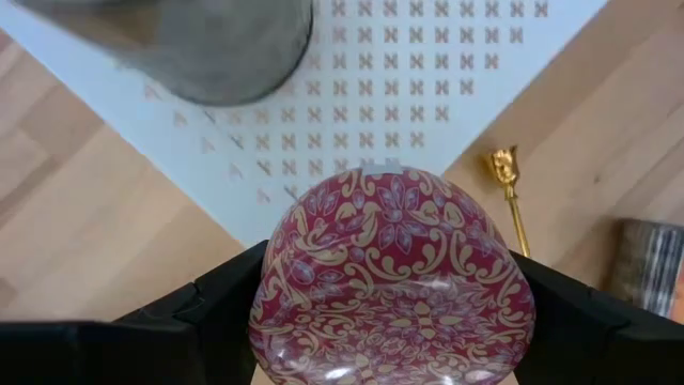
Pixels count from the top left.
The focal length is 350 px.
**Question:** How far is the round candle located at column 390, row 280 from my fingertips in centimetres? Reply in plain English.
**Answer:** Roughly 4.0 centimeters.

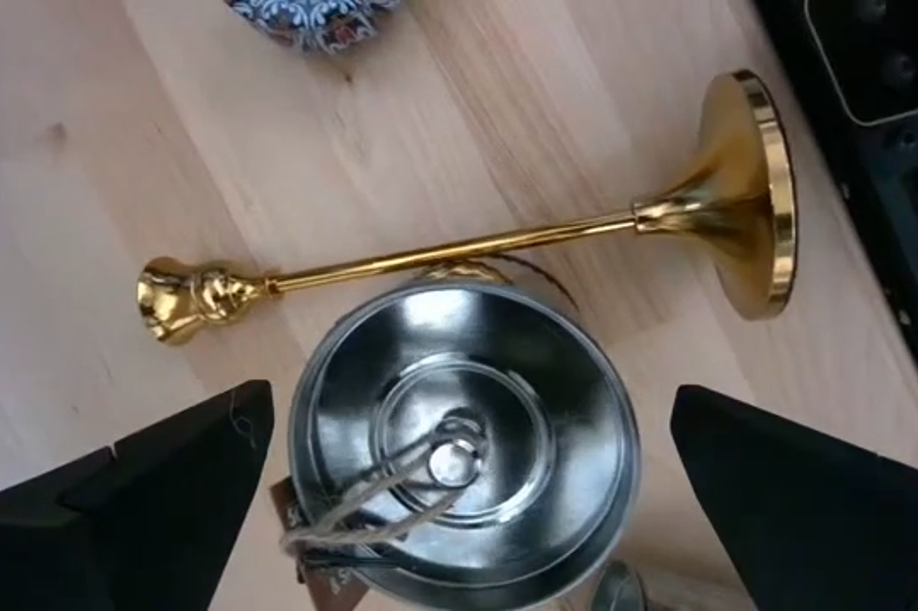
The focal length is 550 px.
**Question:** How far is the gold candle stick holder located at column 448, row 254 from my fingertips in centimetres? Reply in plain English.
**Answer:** Roughly 9.6 centimeters.

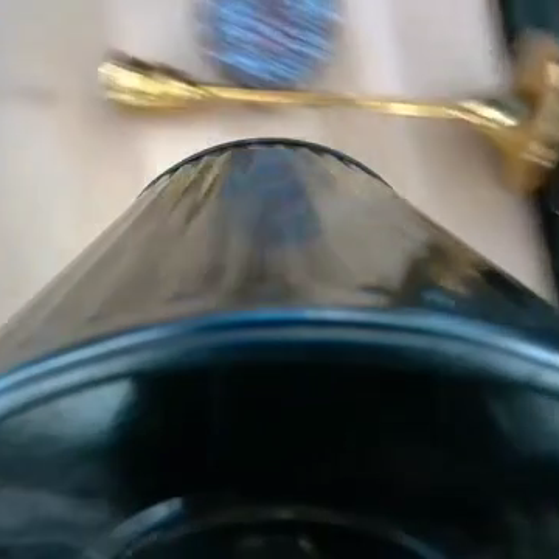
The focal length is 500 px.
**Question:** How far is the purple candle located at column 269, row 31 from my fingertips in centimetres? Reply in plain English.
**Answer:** Roughly 22.0 centimeters.

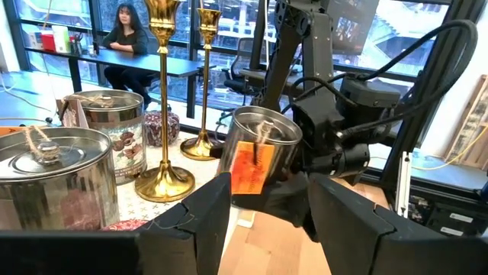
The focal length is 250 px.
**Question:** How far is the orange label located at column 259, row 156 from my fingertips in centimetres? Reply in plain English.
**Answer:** Roughly 11.8 centimeters.

